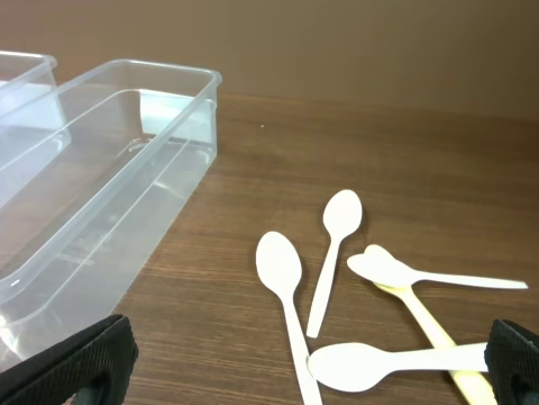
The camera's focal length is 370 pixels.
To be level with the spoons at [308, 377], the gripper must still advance 3.9 in.
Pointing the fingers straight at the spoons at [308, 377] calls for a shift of 0.1 in to the left and 5.4 in down.
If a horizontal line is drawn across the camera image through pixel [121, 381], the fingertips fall above it.
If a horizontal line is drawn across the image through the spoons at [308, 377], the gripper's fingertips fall above it.
